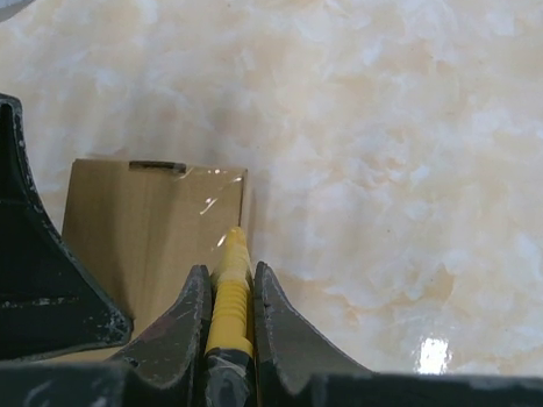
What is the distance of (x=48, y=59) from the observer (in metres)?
0.305

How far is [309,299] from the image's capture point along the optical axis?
0.859 feet

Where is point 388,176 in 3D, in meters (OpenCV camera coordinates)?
(0.069, -0.016, 0.274)

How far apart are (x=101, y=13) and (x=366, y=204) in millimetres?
220

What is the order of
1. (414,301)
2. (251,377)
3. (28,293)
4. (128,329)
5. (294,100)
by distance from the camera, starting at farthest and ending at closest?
1. (294,100)
2. (414,301)
3. (128,329)
4. (28,293)
5. (251,377)

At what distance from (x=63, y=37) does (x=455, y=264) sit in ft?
0.957

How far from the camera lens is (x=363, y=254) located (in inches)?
10.46

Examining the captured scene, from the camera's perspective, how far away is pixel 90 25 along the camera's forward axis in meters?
0.308

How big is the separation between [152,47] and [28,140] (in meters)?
0.103

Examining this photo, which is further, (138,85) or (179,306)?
(138,85)

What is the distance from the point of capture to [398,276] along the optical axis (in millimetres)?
262

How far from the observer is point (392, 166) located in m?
0.275

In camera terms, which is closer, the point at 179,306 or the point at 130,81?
the point at 179,306

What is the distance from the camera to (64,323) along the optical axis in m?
0.188

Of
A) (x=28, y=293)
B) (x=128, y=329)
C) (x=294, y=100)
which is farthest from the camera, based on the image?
(x=294, y=100)

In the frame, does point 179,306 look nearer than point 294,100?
Yes

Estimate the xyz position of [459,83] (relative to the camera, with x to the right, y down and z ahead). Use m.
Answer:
(0.115, -0.073, 0.284)

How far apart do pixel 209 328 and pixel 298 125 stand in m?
0.202

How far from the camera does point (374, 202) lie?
0.891ft

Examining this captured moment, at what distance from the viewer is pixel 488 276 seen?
259 millimetres

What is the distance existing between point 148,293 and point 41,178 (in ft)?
0.422

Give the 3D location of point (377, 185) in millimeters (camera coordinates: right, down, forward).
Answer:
(62, -11, 274)
